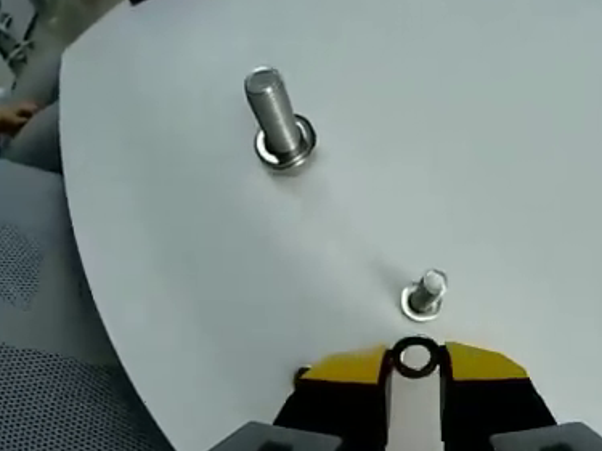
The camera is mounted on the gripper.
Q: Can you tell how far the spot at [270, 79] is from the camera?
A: Approx. 0.151m.
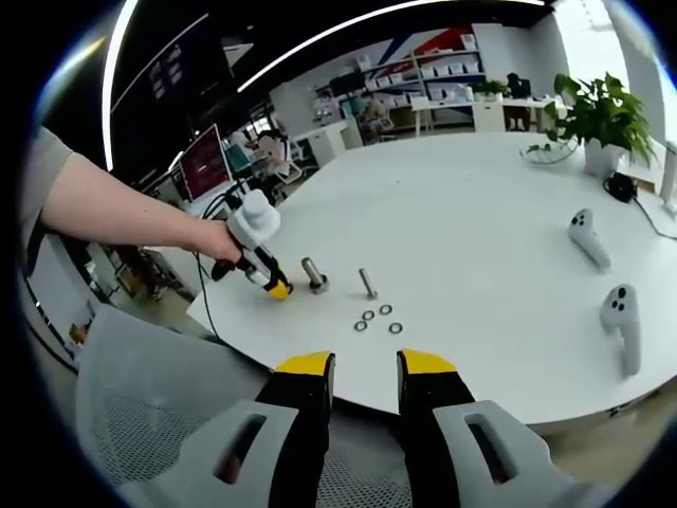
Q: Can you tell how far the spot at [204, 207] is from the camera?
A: Approx. 0.664m.
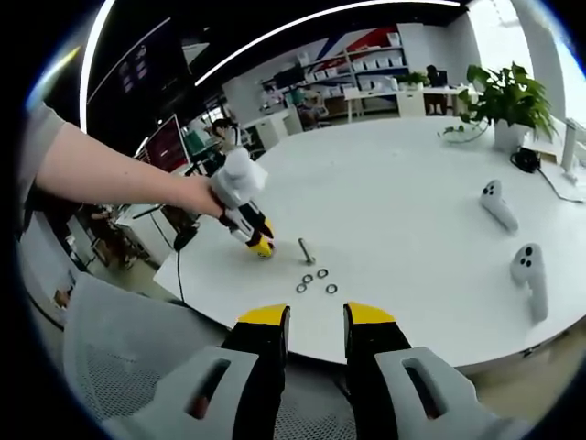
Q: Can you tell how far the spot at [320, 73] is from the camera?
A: Approx. 4.345m.
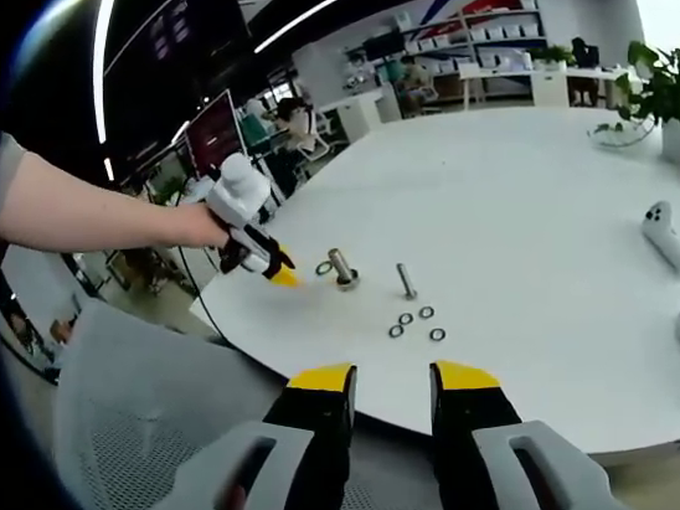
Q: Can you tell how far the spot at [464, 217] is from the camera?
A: Approx. 0.415m.
